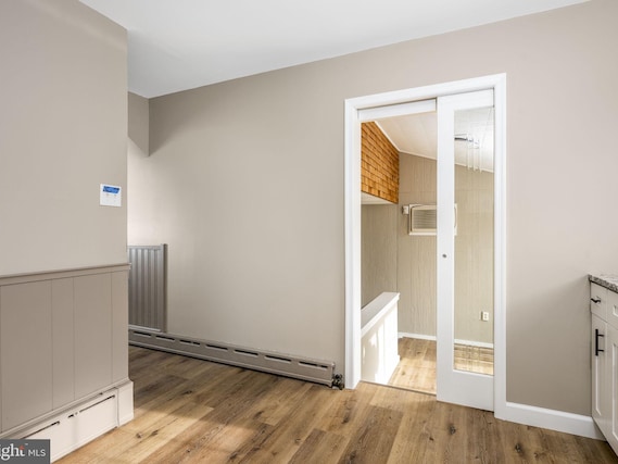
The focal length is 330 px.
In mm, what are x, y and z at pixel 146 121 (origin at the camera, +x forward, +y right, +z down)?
(3453, -1640, -1121)

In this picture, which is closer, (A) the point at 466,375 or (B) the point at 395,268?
(A) the point at 466,375

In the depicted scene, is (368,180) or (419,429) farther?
(368,180)

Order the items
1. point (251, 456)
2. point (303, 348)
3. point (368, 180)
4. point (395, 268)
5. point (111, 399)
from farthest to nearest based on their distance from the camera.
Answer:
point (395, 268) → point (368, 180) → point (303, 348) → point (111, 399) → point (251, 456)

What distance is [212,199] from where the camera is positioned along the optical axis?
3.12m

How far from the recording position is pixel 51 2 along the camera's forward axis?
1904mm

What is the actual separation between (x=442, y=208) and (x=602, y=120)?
1.00 metres

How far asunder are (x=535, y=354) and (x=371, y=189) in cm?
232

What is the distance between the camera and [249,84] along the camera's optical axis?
294 cm

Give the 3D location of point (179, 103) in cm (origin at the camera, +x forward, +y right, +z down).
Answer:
(330, -125, -125)

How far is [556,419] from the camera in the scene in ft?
6.34

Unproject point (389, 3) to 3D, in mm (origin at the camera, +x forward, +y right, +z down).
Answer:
(1966, 480, -1354)

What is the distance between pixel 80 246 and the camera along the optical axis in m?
2.03

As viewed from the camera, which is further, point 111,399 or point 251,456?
point 111,399

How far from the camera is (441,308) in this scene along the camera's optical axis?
7.60ft

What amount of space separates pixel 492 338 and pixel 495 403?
1.31 ft

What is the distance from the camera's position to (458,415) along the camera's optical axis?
83.4 inches

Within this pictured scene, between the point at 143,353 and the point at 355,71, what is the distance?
3.18 metres

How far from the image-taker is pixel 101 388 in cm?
209

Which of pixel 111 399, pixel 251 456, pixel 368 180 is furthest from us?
pixel 368 180

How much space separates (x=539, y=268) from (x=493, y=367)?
0.71 meters

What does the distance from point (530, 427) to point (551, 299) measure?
786 millimetres

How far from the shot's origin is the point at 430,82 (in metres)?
2.26
